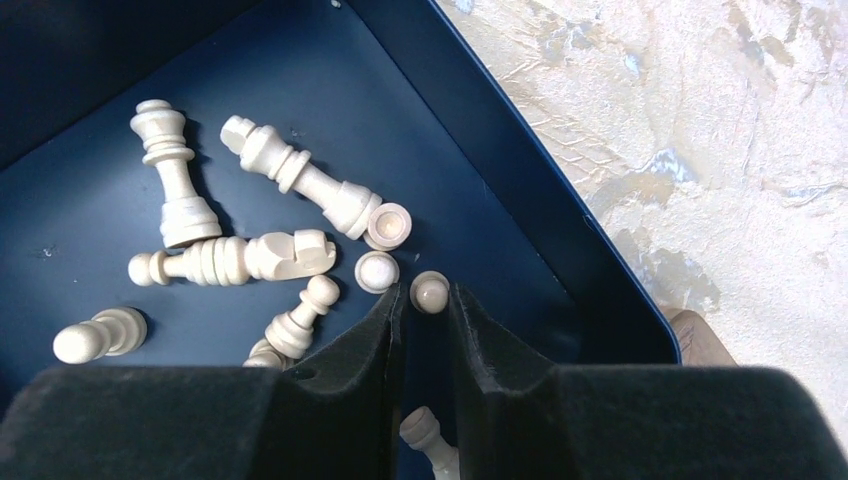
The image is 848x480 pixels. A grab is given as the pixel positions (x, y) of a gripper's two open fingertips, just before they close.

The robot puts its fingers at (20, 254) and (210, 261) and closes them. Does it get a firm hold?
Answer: No

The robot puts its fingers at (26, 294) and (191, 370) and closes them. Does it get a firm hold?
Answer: Yes

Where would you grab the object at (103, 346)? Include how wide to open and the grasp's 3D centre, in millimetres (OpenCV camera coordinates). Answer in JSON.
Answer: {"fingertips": [[13, 331], [205, 335]], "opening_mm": 57, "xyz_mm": [-105, 28, 141]}

